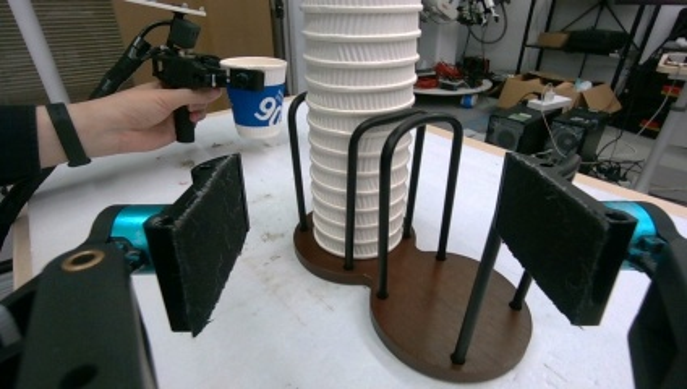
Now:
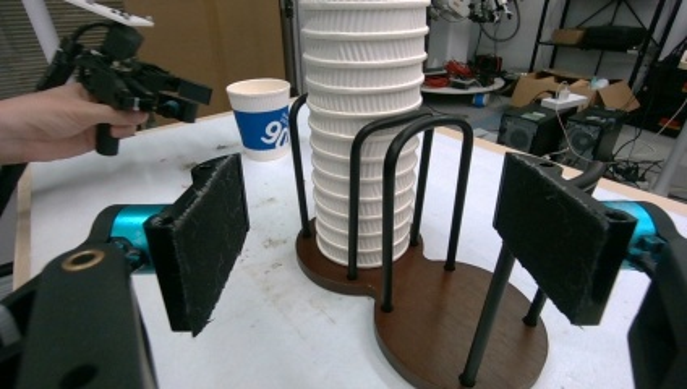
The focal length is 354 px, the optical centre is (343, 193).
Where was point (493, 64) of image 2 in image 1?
[481, 65]
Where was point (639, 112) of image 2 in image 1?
[621, 114]
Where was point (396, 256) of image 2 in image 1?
[390, 247]
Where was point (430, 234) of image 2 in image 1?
[421, 227]
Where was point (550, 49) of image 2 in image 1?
[535, 52]
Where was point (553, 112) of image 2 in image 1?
[539, 113]
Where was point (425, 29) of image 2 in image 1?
[418, 33]
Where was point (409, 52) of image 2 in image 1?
[403, 54]
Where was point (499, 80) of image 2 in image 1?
[487, 81]
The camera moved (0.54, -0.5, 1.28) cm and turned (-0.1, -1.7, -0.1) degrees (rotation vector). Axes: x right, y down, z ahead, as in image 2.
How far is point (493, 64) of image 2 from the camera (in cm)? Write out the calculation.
Same point in image 1: (481, 65)
Lens distortion: small
Corrected for the turn = (481, 65) rotated by (0.1, 1.7, 0.1) degrees = (494, 63)
Disparity in x = 494 - 493 = 1 px, too small to triangulate
Depth by eye ≈ 314.3 cm
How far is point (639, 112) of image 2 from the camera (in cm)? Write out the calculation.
Same point in image 1: (621, 114)
Lens distortion: small
Corrected for the turn = (621, 114) rotated by (0.1, 1.7, 0.1) degrees = (639, 112)
Disparity in x = 639 - 639 = 0 px, too small to triangulate
Depth by eye ≈ 233.5 cm
